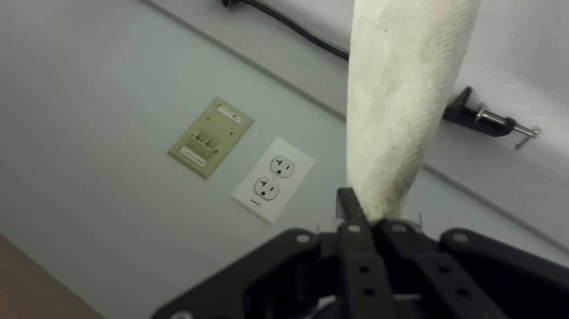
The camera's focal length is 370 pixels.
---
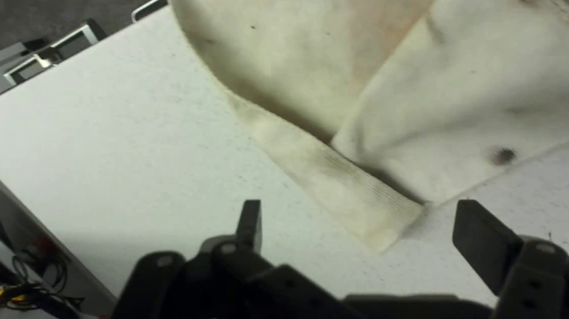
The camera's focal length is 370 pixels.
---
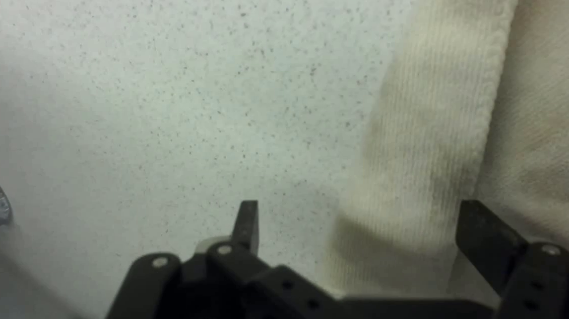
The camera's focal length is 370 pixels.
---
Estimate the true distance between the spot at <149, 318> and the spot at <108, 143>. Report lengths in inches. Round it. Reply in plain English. ~10 inches
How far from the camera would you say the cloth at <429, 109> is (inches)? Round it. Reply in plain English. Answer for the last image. Maybe 6 inches.
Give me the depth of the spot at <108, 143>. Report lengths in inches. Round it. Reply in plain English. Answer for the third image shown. 12 inches, roughly.
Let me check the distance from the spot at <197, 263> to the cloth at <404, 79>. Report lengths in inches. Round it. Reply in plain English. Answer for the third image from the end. Looks like 15 inches.
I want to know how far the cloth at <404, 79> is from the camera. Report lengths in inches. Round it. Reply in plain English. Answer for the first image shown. The cloth at <404, 79> sits about 6 inches away.
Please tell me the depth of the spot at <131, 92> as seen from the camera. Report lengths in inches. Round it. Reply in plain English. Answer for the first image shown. Depth: 22 inches.
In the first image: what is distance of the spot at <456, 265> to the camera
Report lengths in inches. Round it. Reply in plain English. Approximately 4 inches.
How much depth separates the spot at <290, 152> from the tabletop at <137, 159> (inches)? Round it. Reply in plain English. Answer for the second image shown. Just about 5 inches.
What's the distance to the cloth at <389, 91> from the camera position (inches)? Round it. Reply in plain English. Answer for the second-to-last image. 10 inches.
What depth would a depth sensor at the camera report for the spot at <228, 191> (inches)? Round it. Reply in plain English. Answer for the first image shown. The camera is 19 inches from the spot at <228, 191>.
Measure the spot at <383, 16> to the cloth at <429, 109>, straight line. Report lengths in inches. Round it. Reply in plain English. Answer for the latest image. Straight line: 2 inches.
